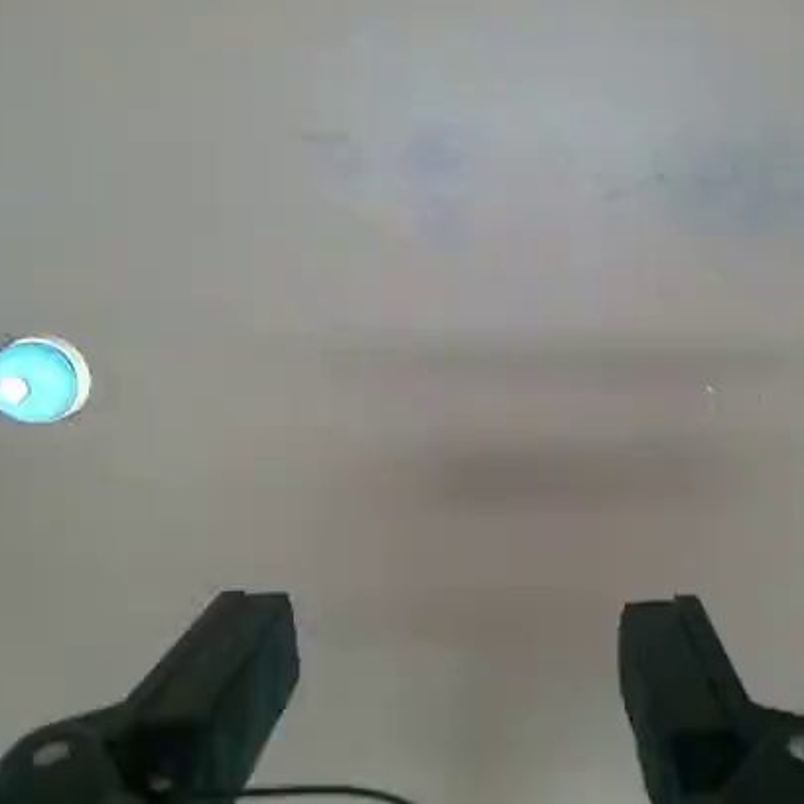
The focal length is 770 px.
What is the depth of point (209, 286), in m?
0.55
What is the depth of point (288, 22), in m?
0.51
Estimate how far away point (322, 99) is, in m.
0.52
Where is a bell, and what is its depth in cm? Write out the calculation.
Pixel: (38, 381)
Edges: (38, 337), (38, 422)
Size in pixels = 422 - 337 = 85 px
Physical size ~ 6.1 cm
Depth = focal length * physical size / size in pixels = 770 * 6.1 / 85 = 55.3 cm
